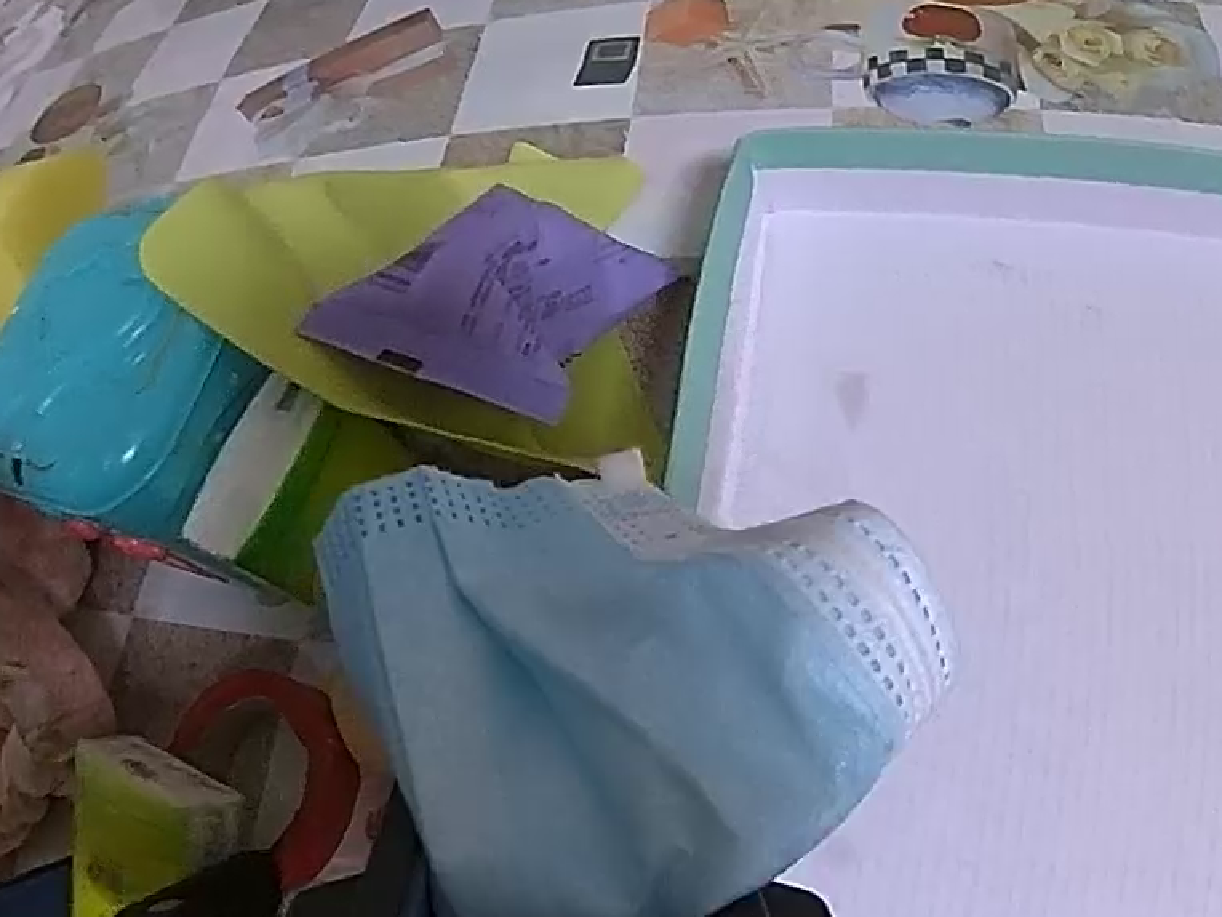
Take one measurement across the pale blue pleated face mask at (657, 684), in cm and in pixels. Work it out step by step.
Real size ~ 6.6 cm
Opposite edges: (388, 764), (941, 601)
Size in the image = sqrt((941 - 388)**2 + (764 - 601)**2) = 577 px
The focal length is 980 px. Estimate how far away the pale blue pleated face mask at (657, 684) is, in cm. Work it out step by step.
Distance from the camera = focal length * real size / size in the image = 980 * 6.6 / 577 = 11.2 cm
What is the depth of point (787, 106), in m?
0.282
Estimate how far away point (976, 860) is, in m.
0.186
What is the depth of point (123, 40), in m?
0.454
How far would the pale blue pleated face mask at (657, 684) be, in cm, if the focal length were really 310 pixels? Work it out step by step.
Distance from the camera = focal length * real size / size in the image = 310 * 6.6 / 577 = 3.5 cm
